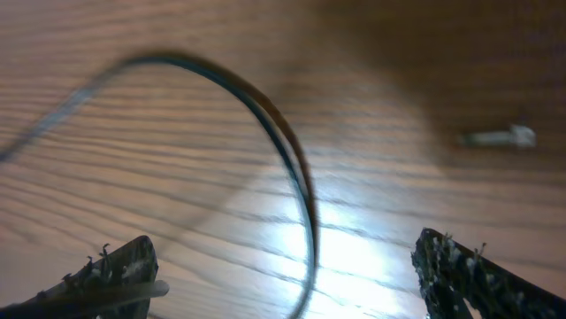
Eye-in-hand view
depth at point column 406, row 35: 115 millimeters.
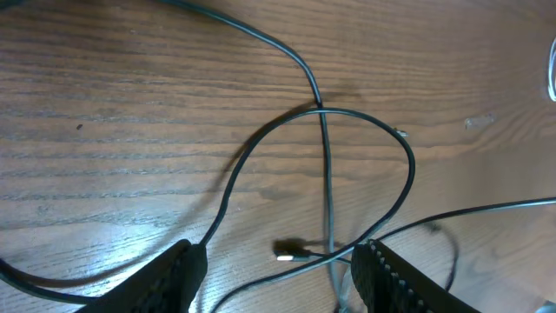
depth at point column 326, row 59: 239 millimeters.
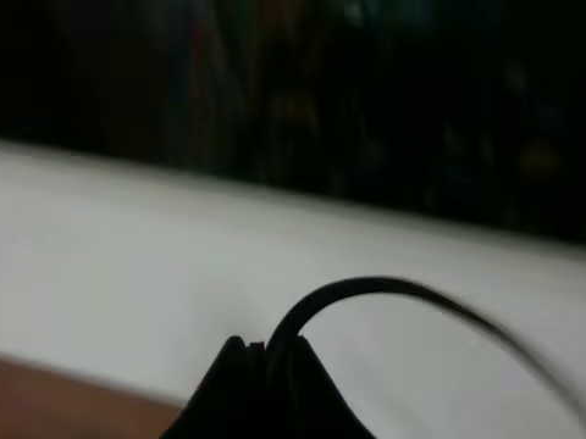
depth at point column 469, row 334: 511 millimeters.
